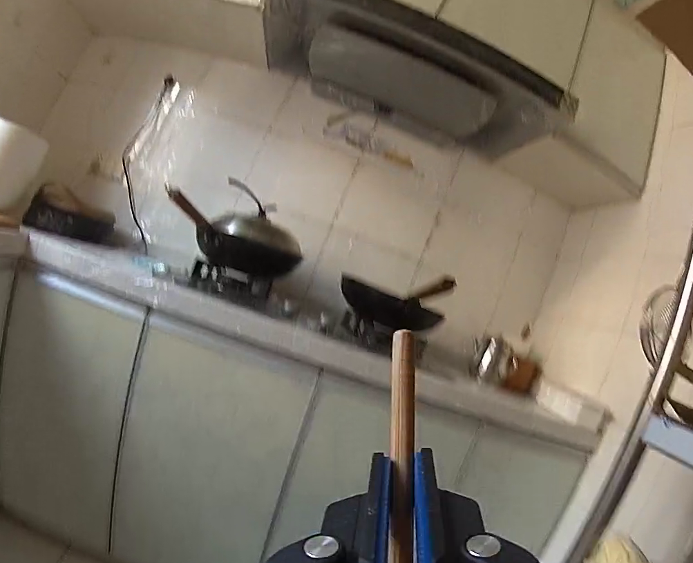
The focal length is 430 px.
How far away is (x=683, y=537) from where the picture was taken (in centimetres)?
56.7

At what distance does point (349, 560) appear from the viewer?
0.242 feet

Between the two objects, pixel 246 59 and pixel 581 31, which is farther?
pixel 246 59

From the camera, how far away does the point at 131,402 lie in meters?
0.828

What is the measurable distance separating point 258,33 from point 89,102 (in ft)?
2.373

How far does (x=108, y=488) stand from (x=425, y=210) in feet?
4.291

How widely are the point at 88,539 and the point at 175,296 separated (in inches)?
27.31

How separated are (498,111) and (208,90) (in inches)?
39.08

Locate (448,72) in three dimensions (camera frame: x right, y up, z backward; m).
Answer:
(0.265, 0.611, -1.096)

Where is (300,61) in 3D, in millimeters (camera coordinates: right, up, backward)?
(-179, 779, -1360)

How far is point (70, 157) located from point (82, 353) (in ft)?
3.041

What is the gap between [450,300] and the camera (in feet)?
4.918

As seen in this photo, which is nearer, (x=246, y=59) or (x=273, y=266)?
(x=273, y=266)

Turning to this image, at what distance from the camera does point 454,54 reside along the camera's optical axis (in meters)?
0.988

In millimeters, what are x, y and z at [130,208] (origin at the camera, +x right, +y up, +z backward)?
(-762, 282, -1356)

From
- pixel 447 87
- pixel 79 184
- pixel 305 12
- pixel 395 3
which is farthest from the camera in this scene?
pixel 79 184

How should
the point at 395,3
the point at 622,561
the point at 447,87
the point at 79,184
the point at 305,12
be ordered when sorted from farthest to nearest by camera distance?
1. the point at 79,184
2. the point at 447,87
3. the point at 305,12
4. the point at 395,3
5. the point at 622,561

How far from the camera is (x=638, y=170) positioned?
3.797ft

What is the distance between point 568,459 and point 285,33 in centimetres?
151.5

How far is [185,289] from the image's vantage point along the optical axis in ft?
2.755

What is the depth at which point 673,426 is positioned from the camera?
1.337ft

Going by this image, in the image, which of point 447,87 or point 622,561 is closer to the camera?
point 622,561

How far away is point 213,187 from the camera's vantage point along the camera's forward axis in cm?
139.8
